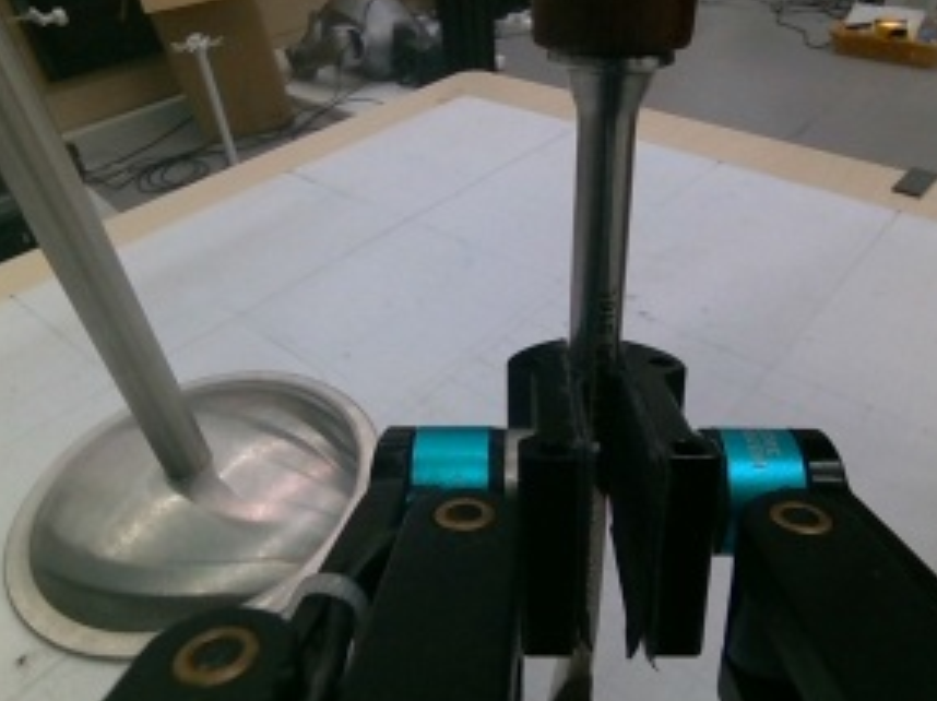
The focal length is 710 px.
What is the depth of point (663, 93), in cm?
230.0
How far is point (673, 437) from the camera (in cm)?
7.9
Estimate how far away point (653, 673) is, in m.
0.232
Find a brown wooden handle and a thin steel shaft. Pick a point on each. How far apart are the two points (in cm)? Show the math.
Brown wooden handle: pixel (601, 18), depth ≈ 8.2 cm
Thin steel shaft: pixel (37, 162), depth ≈ 19.7 cm
Offset in the image plane ≈ 14.6 cm
Depth offset = 19.7 - 8.2 = 11.5 cm
Total distance = sqrt(offset in the image plane^2 + depth offset^2) = sqrt(14.6^2 + 11.5^2) = 18.6 cm
